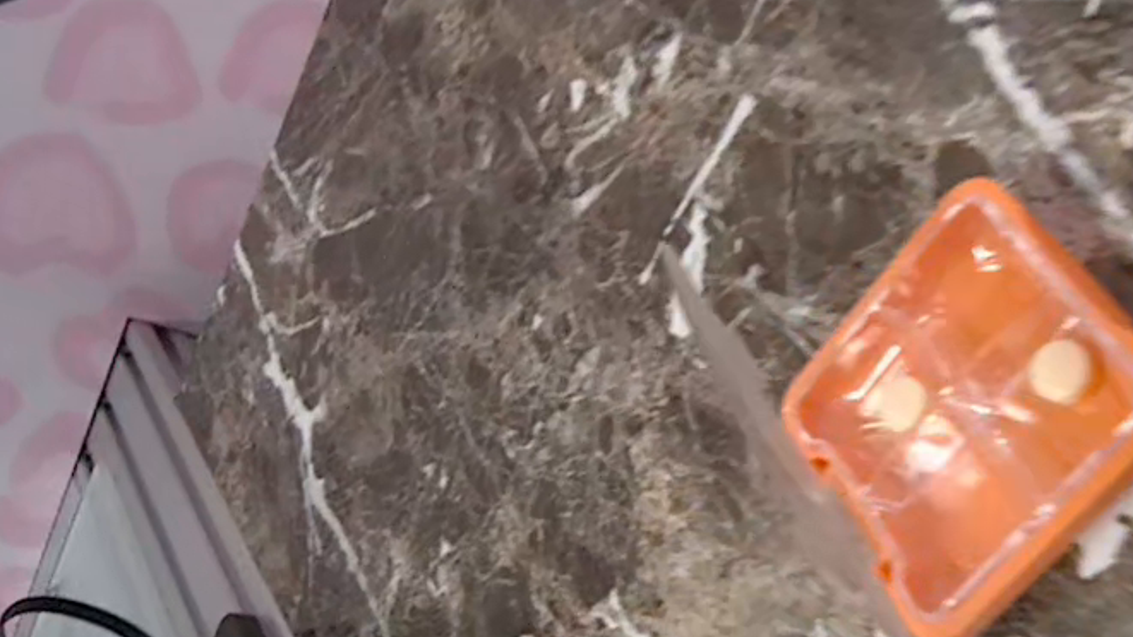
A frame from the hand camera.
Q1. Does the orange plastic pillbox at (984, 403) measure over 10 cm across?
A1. no

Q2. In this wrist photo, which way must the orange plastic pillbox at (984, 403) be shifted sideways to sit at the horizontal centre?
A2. left

